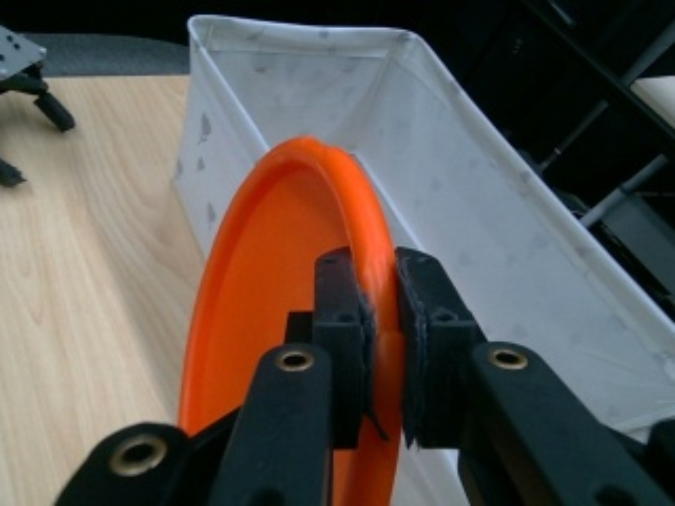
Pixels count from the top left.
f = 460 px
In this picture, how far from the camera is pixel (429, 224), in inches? roughly 22.8 inches
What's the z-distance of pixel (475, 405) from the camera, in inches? roughly 2.8 inches
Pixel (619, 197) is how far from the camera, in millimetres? roughly 1607 millimetres
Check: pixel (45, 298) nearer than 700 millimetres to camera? yes
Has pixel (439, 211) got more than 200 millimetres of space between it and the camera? yes
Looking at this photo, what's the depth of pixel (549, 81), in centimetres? roughly 184.0 centimetres
